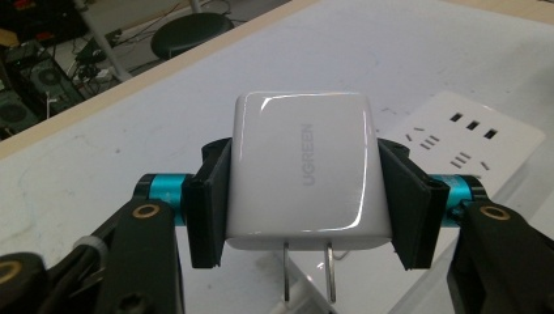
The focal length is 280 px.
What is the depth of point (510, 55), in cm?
33.6
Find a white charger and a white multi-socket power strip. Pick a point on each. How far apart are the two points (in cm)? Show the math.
White charger: pixel (309, 198), depth ~ 9.1 cm
White multi-socket power strip: pixel (464, 140), depth ~ 22.1 cm
Difference in the image plane ~ 14.0 cm
Depth difference = 22.1 - 9.1 = 13.0 cm
Straight-line distance = sqrt(difference in the image plane**2 + depth difference**2) = sqrt(14.0**2 + 13.0**2) = 19.1 cm
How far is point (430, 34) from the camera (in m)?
0.387
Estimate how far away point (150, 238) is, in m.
0.060
